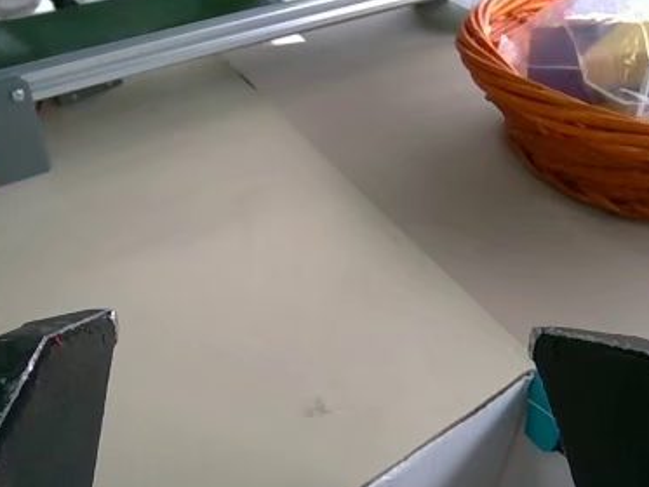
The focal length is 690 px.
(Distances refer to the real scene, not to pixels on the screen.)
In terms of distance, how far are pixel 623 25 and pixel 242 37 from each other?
219mm

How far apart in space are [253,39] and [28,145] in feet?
0.507

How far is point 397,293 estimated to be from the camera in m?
0.361

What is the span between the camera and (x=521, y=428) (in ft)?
0.717

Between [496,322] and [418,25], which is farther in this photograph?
[418,25]

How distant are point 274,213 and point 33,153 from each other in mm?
156

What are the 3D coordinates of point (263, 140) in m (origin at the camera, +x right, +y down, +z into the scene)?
(-0.043, -0.073, 0.494)

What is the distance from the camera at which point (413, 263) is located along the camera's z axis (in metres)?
0.381

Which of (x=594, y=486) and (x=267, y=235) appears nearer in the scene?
(x=594, y=486)

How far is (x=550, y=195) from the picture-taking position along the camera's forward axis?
0.437 meters

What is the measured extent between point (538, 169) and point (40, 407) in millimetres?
412

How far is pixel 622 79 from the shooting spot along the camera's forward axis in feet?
1.273

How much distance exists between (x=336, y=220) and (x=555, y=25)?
0.583ft

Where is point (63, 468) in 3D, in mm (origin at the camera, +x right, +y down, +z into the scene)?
(-29, 25, 74)

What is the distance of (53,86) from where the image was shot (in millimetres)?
394

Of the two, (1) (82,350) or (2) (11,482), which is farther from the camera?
(1) (82,350)

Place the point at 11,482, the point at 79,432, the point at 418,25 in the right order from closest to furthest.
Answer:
the point at 11,482 → the point at 79,432 → the point at 418,25

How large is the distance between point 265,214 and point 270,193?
0.023 meters

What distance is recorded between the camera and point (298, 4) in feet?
1.523

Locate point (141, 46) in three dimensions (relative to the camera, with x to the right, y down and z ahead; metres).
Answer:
(-0.108, -0.116, 0.409)

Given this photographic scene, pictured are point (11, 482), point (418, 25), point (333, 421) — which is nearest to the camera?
point (11, 482)

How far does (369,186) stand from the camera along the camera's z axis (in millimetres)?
444

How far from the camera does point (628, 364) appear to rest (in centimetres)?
8.1
